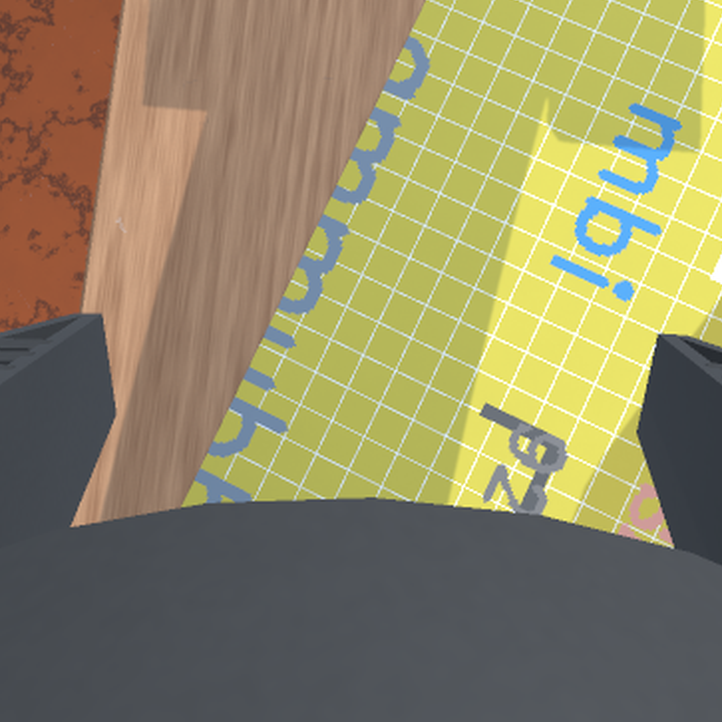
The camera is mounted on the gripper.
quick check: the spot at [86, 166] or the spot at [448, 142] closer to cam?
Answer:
the spot at [448, 142]
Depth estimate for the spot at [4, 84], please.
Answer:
about 1162 mm
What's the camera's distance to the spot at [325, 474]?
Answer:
about 198 mm
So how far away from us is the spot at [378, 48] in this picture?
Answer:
about 196 mm
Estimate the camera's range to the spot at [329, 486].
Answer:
about 198 mm
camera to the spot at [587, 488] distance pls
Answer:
about 190 mm
